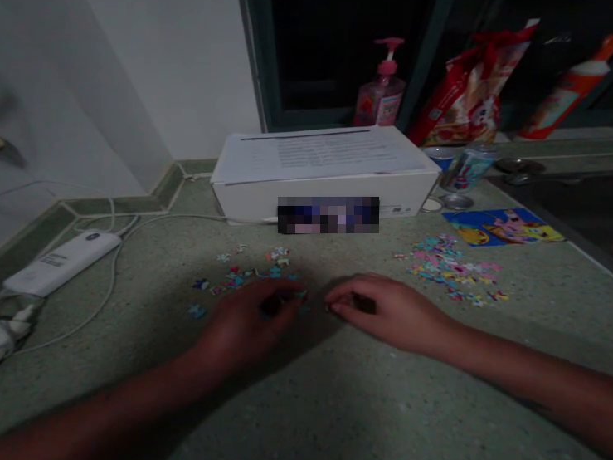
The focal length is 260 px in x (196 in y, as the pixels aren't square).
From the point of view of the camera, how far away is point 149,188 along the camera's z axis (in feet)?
1.56

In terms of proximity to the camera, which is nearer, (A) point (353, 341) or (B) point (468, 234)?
(A) point (353, 341)

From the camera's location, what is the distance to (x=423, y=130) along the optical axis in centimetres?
60.0

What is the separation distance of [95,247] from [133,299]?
145 millimetres

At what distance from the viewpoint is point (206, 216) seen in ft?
1.58

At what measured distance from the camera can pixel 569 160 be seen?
0.62 meters

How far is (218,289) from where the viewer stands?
359 millimetres

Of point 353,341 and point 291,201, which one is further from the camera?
point 291,201

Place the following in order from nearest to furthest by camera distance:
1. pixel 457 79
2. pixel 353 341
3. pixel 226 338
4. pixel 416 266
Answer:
pixel 226 338 < pixel 353 341 < pixel 416 266 < pixel 457 79

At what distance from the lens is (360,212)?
432 mm

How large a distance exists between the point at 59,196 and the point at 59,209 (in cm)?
3.8

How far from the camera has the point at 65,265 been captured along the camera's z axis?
14.27 inches

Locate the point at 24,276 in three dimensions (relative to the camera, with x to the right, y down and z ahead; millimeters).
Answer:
(-400, 88, 341)

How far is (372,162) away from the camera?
16.00 inches

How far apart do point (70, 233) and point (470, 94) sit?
847 mm

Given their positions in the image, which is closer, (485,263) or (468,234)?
(485,263)

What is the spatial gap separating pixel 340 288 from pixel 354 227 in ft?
0.53

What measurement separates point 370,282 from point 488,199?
1.268 feet

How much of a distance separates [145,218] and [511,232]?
2.156 ft

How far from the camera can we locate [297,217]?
420 mm

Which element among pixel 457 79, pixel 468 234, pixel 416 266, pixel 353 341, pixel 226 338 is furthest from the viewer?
pixel 457 79

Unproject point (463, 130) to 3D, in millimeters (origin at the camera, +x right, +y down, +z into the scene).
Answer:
(327, -276, 549)

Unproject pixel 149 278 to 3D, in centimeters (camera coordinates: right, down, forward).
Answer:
(-23.7, 9.5, 37.7)
